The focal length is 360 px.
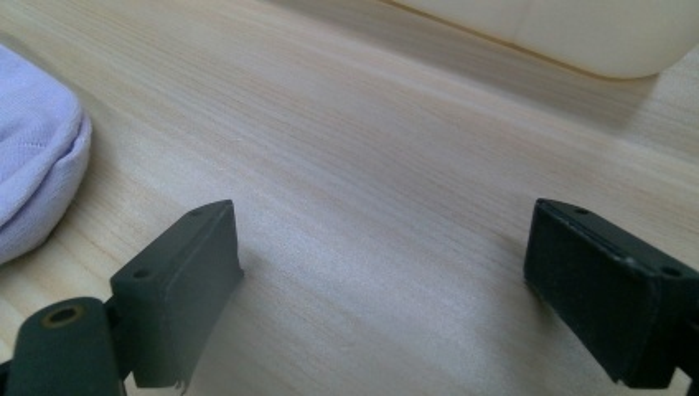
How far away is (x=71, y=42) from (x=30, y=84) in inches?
1.38

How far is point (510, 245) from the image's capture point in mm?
104

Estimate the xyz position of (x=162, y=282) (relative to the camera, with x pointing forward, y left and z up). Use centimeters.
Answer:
(5.9, 3.1, -1.4)

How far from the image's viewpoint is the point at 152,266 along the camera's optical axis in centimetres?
6.2

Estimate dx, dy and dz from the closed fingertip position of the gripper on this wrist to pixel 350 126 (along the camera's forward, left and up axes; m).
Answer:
(0.014, 0.008, 0.032)

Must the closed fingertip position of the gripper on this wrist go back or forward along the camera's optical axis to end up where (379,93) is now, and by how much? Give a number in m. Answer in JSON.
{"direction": "forward", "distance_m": 0.021}

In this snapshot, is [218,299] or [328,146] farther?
[328,146]

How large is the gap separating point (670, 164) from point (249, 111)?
0.143 meters

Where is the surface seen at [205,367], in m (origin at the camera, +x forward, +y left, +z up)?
(0.091, 0.037, -0.043)

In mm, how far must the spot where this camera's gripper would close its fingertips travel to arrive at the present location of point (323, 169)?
24

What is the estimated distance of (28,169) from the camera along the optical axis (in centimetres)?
10.3

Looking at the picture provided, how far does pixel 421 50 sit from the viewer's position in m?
0.143

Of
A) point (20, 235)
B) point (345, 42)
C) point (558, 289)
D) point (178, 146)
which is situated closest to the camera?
point (558, 289)

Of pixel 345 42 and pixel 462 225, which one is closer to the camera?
pixel 462 225

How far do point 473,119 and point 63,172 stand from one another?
13.3 cm

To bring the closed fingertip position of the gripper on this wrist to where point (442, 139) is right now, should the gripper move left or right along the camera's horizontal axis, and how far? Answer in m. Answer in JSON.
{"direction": "right", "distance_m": 0.023}

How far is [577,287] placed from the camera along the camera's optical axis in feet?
0.235

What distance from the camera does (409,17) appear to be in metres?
0.153

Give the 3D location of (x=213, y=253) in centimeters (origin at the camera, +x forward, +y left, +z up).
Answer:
(7.7, 2.9, -1.2)

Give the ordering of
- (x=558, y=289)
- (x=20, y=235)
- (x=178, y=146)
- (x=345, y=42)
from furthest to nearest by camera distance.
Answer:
1. (x=345, y=42)
2. (x=178, y=146)
3. (x=20, y=235)
4. (x=558, y=289)

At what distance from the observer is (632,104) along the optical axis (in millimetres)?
128

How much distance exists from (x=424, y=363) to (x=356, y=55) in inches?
4.45

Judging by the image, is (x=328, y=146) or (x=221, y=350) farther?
(x=328, y=146)

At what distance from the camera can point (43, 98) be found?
0.399ft

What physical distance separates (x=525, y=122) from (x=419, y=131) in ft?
0.123

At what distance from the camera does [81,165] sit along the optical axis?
11.1cm

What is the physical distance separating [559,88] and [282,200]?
0.109 metres
